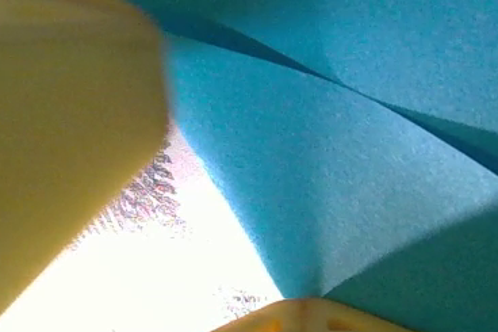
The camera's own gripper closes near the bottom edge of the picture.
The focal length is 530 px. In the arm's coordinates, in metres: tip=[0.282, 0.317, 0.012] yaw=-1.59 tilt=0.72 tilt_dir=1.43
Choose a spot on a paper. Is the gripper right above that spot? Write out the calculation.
Paper: at (429, 3)
Where the gripper would land: (307, 322)
Offset right in the image ≈ 0.020 m
Offset up in the image ≈ 0.057 m
Image right, in the arm's axes = (cos(yaw), sin(yaw)) = (cos(-1.59), sin(-1.59)) = (-0.019, -1.000)
Image up, in the arm's axes = (-sin(yaw), cos(yaw)) = (1.000, -0.019)
Move = offset right × image right + offset up × image up = 0.020 × (-0.019, -1.000) + 0.057 × (1.000, -0.019) = (0.057, -0.021) m
Goal = tip + move = (0.282, 0.317) + (0.057, -0.021) = (0.339, 0.296) m
Distance to move = √(0.057² + (-0.021)²) = 0.061 m
Lined up (within 0.02 m)? 0.061 ≥ 0.02, so no
